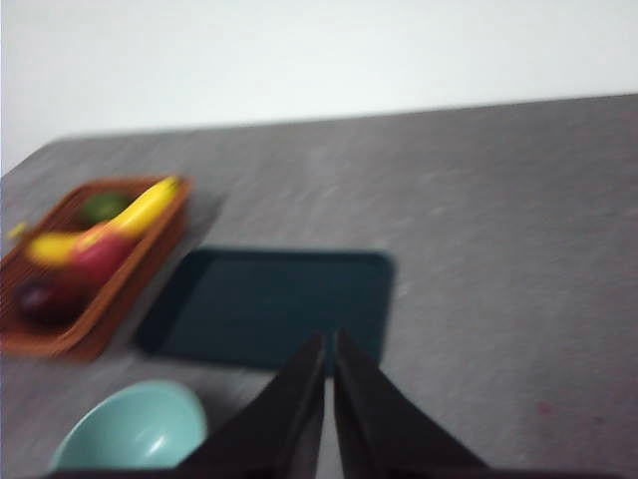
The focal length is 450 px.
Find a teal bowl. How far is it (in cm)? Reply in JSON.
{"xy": [150, 424], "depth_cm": 38.6}
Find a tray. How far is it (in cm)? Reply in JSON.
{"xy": [81, 339], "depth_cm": 43.4}
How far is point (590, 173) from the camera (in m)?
0.552
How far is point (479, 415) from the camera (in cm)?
36.1
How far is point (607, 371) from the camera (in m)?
0.366
